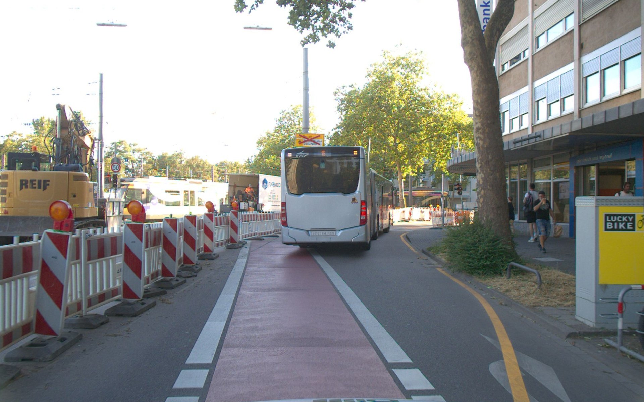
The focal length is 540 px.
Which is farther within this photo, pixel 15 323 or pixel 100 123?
pixel 100 123

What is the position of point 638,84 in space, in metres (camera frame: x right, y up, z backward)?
(9.05, 3.14, -15.74)

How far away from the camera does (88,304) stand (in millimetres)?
6745

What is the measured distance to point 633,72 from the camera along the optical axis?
52.8 feet

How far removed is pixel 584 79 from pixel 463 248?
34.0 feet

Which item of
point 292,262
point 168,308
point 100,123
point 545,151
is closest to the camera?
point 168,308

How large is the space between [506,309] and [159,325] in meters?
4.95

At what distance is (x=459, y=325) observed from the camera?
6.95 meters

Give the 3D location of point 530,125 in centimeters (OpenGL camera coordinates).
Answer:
(848, 288, -2265)

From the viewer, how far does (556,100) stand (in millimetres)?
20583

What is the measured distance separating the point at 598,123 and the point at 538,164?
9.20 metres

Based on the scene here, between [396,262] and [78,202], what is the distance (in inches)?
391

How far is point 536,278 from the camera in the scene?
33.8 ft

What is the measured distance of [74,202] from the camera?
16.6 m

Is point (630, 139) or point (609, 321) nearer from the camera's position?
point (609, 321)

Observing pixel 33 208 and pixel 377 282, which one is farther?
pixel 33 208

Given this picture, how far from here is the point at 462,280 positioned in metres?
11.0

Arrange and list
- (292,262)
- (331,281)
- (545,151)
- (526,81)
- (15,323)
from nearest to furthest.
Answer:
(15,323), (331,281), (292,262), (545,151), (526,81)

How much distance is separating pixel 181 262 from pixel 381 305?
5.17m

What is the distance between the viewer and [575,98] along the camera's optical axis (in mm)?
19004

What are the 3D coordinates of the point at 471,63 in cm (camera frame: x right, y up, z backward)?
(315, 279, -1185)

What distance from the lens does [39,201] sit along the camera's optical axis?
16.1 meters

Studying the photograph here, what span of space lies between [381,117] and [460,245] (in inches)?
1348
